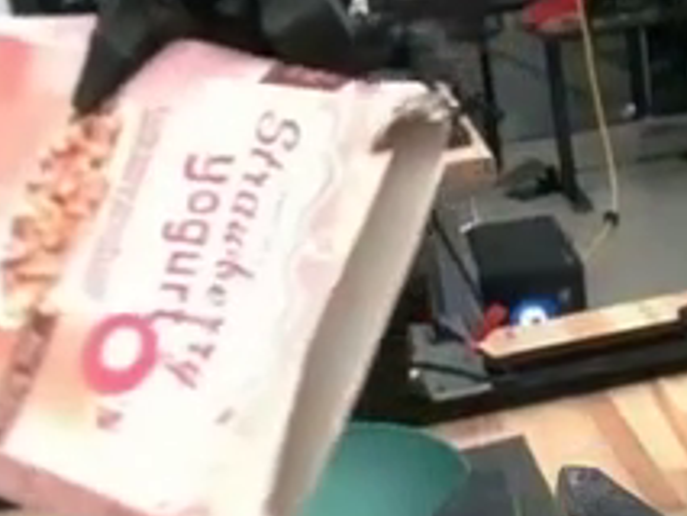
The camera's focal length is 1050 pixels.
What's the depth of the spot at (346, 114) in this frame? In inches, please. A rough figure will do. In camera coordinates, the spot at (346, 114) has a depth of 18 inches.
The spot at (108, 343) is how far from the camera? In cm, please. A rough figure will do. The spot at (108, 343) sits 47 centimeters from the camera.
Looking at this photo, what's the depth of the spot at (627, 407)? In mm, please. The estimated depth of the spot at (627, 407) from the camera is 820 millimeters.
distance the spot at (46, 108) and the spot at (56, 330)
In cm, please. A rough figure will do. The 3D distance between the spot at (46, 108) and the spot at (56, 330) comes to 12 centimeters.
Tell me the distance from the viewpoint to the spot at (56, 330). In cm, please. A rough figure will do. From the lens, the spot at (56, 330) is about 49 centimeters away.
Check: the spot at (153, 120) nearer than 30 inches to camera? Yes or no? Yes
